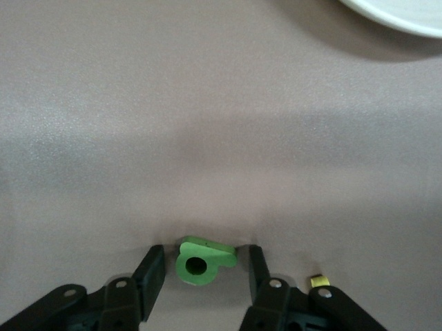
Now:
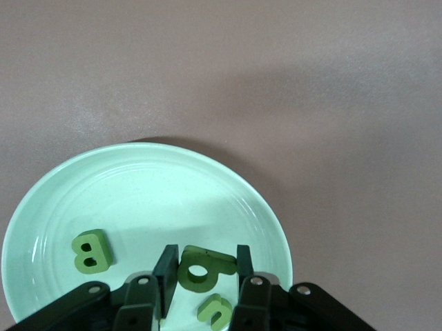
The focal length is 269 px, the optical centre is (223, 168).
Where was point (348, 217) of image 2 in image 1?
[22, 200]
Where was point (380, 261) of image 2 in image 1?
[77, 271]
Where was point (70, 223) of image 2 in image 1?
out of view
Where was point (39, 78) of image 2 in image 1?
out of view
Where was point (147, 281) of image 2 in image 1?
on the gripper
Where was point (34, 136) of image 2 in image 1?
out of view
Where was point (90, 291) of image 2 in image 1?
on the gripper
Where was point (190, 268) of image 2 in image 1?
moved
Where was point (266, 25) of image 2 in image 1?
out of view
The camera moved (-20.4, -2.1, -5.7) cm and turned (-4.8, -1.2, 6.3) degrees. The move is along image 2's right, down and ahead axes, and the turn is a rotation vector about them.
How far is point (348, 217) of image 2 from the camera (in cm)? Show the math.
In image 1: (22, 200)
Lens distortion: small
Without the rotation = (22, 200) rotated by (4.8, 1.2, -6.3) degrees = (36, 198)
Disparity in x = 36 - 348 = -312 px
Pixels from centre = 36 - 223 = -187 px
Depth = (focal length * move right - pixels from centre * move ahead) / disparity = (269 * (-20.4) - (-187) * (-5.7)) / (-312) = (-5487.6 - 1065.9) / (-312) = -6553.5 / (-312) = 21.0 cm
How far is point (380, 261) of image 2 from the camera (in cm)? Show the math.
In image 1: (77, 271)
Lens distortion: small
Without the rotation = (77, 271) rotated by (4.8, 1.2, -6.3) degrees = (99, 259)
Disparity in x = 99 - 380 = -281 px
Pixels from centre = 99 - 223 = -124 px
Depth = (focal length * move right - pixels from centre * move ahead) / disparity = (269 * (-20.4) - (-124) * (-5.7)) / (-281) = (-5487.6 - 706.8) / (-281) = -6194.4 / (-281) = 22.0 cm
